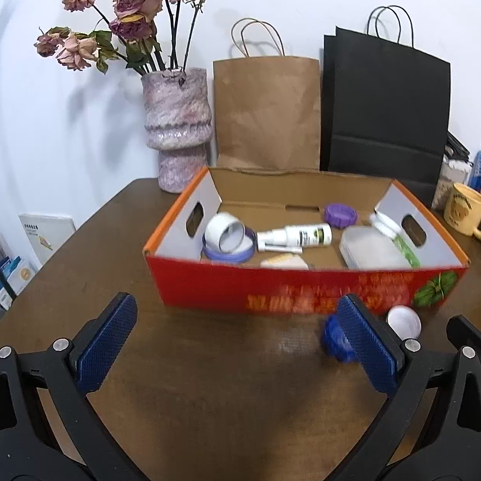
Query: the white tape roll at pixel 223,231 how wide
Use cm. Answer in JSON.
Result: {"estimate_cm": 4.7}
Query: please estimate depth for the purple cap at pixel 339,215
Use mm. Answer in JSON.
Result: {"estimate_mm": 329}
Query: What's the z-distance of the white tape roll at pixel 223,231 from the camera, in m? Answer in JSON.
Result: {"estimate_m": 0.265}
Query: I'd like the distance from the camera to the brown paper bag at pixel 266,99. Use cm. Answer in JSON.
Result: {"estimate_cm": 38.2}
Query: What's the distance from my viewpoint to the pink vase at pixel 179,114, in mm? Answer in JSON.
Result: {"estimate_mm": 359}
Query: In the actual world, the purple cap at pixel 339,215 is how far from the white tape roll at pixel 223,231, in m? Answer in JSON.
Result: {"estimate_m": 0.180}
